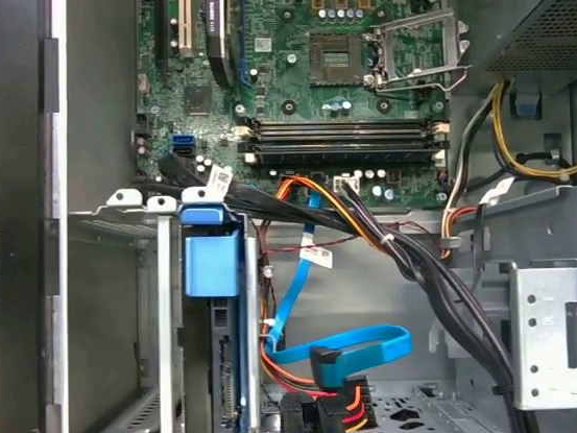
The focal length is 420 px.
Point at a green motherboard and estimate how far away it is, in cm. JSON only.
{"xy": [301, 56], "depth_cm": 32.7}
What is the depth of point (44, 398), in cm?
16.5
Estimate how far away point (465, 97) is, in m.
0.337
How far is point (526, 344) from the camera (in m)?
0.176
